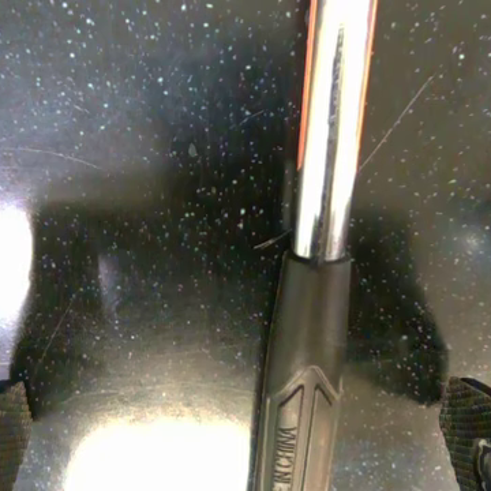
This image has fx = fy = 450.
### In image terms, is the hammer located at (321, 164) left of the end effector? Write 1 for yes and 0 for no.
0

